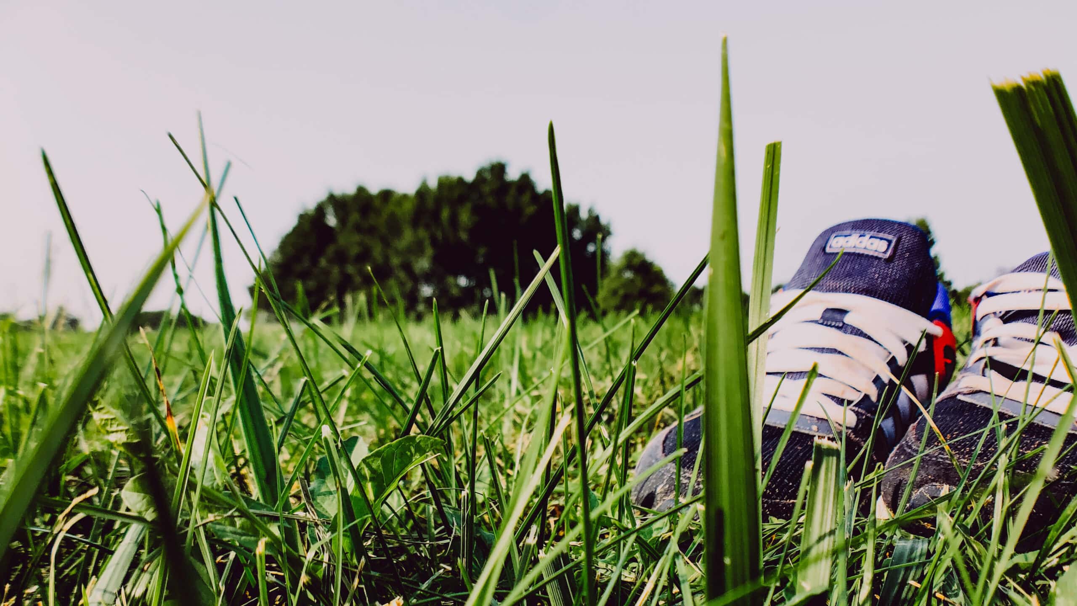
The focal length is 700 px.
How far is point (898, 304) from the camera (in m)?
0.399
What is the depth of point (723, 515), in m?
0.134
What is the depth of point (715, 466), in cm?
13.2
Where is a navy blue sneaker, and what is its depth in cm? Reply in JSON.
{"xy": [845, 358], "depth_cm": 35.7}
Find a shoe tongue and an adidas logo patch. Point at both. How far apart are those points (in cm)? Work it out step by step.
Shoe tongue: pixel (874, 263), depth ≈ 41.7 cm
Adidas logo patch: pixel (862, 243), depth ≈ 42.8 cm
Gap in the image plane ≈ 1.3 cm
Depth gap = 42.8 - 41.7 = 1.1 cm
Distance = √(gap in the image plane² + depth gap²) = √(1.3² + 1.1²) = 1.7 cm
